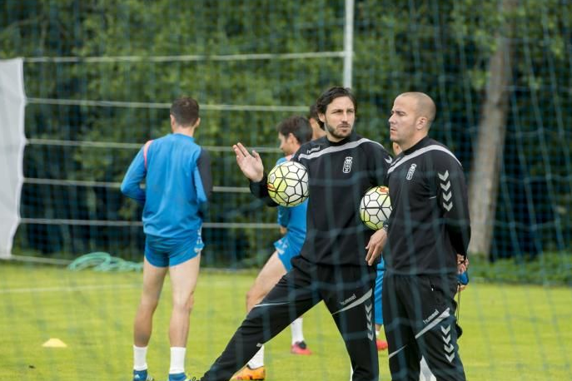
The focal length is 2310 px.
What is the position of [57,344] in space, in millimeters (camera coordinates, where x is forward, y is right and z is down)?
(20465, -2017, 1366)

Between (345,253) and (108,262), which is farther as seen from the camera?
(108,262)

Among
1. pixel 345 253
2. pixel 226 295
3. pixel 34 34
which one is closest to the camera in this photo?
pixel 345 253

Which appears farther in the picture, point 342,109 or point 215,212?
point 215,212

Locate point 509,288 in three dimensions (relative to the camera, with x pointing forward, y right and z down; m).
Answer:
(34.35, 3.31, 1.45)

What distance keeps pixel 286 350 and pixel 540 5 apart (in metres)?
18.1

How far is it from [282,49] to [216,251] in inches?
152

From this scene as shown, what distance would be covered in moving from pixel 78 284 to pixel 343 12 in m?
10.7

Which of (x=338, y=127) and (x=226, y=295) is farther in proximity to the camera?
(x=226, y=295)

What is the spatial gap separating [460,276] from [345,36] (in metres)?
19.3

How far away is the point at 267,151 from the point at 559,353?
1445 cm

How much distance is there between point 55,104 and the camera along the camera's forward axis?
3906 centimetres

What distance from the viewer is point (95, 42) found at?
39907mm

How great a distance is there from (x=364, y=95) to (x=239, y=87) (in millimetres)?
2251

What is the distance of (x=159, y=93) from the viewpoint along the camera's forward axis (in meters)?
37.8

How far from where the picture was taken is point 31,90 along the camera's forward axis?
3953 centimetres

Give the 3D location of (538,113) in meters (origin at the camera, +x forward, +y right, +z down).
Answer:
(41.00, 4.47, -1.36)

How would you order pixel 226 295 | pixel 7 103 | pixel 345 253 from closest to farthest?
pixel 345 253 < pixel 226 295 < pixel 7 103

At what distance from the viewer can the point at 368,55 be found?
37.8m

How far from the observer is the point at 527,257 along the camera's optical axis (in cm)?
3992

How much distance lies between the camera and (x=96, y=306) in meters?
26.7

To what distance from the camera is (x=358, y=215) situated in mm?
12959

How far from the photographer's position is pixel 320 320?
26207 mm
